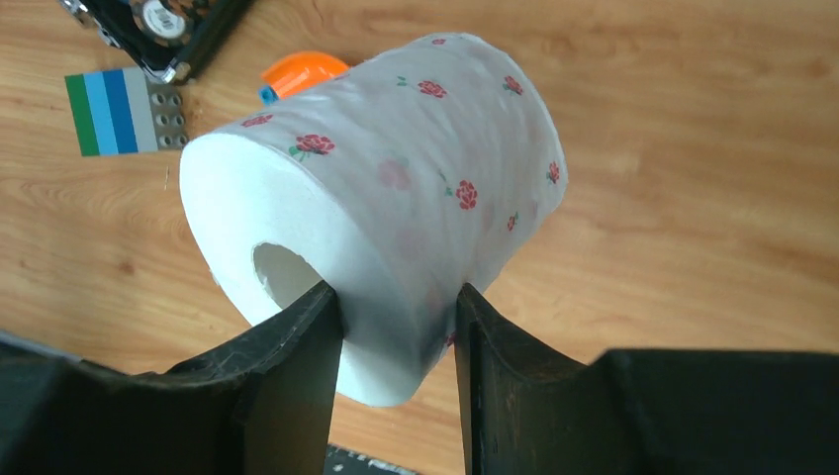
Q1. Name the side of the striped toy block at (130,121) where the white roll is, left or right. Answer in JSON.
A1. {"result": "right"}

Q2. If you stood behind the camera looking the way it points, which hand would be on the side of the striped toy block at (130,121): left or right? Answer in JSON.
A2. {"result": "left"}

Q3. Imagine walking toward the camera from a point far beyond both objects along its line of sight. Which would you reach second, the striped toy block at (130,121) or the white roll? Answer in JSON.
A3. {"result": "the white roll"}

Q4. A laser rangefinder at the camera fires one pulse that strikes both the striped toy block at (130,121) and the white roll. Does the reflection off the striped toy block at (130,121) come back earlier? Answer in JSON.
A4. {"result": "no"}

